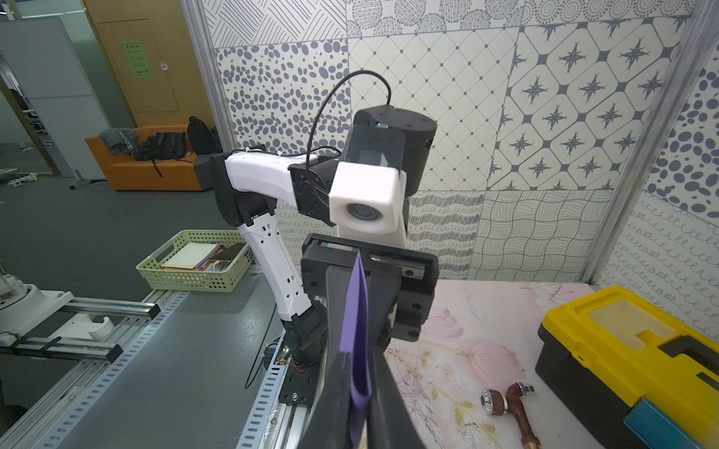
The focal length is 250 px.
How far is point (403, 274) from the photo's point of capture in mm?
184

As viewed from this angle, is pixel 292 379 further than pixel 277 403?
Yes

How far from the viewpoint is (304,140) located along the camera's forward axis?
2.212 ft

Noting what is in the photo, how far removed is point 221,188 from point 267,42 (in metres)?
0.36

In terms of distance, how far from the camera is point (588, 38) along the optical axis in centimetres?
51.6

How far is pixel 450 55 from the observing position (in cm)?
54.9

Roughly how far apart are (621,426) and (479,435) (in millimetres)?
205

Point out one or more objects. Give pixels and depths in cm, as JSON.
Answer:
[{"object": "green basket", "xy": [194, 265], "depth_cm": 81.0}, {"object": "yellow toolbox", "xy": [622, 349], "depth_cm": 37.4}, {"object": "brown metal fitting", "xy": [513, 404], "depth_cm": 46.5}, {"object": "paper", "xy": [356, 323], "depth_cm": 9.5}]

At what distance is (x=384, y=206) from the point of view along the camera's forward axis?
0.12 m

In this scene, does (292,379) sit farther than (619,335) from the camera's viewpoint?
Yes

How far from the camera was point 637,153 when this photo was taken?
0.60 m

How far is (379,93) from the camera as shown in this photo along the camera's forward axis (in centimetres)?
59.9

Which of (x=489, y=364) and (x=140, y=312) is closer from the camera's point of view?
(x=489, y=364)

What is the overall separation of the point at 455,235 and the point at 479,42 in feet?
1.49

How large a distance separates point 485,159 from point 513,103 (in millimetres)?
130

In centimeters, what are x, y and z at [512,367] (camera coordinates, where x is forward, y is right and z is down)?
(54.2, 33.8, 29.9)

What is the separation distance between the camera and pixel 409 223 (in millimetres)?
751

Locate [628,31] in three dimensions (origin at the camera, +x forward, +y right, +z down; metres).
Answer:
(0.505, 0.549, -0.352)
